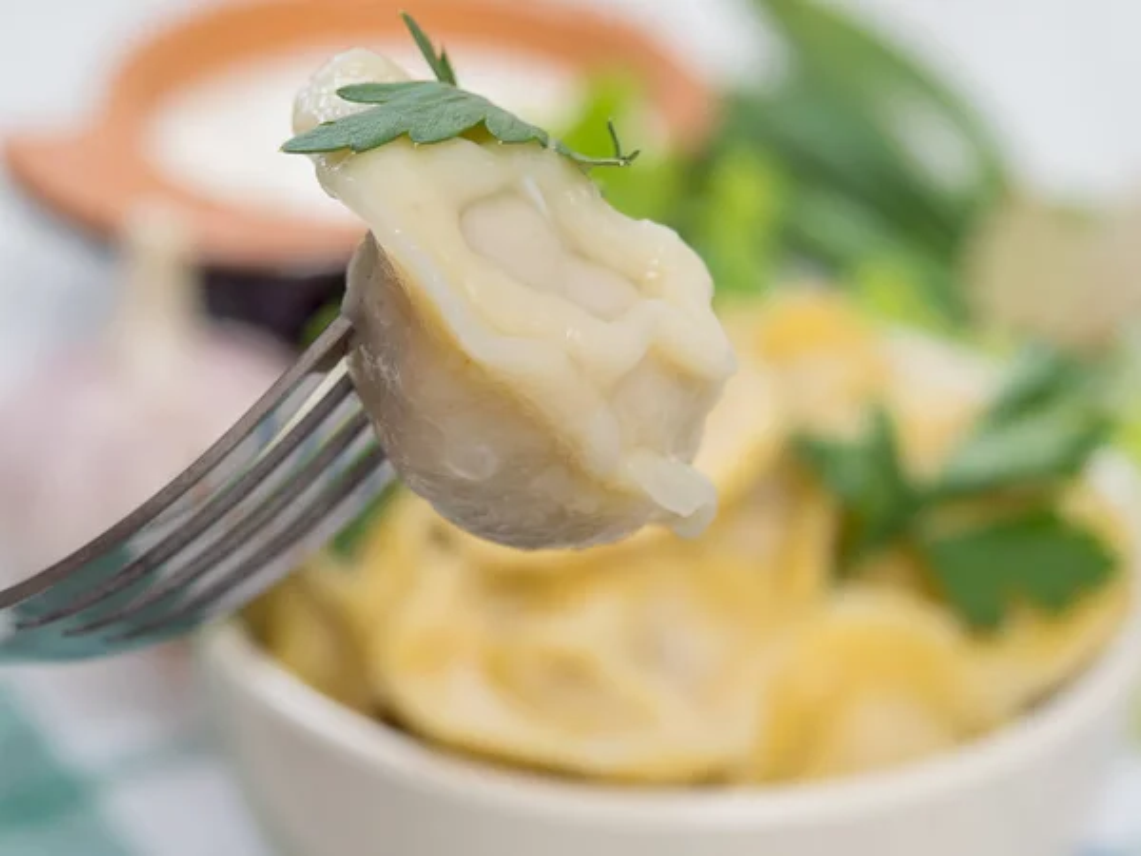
### I need to know which is larger in reality, the white sauce at (261, 109) or the leafy green at (428, 122).
A) the leafy green B) the white sauce
B)

### What's the distance to the white sauce at (261, 109) from the camera position?
A) 21.8 cm B) 44.7 cm
B)

### Longest side of the dumpling on fork at (514, 318) — how long?
A) 4.4 cm B) 1.8 cm C) 2.8 cm D) 1.2 cm
A)

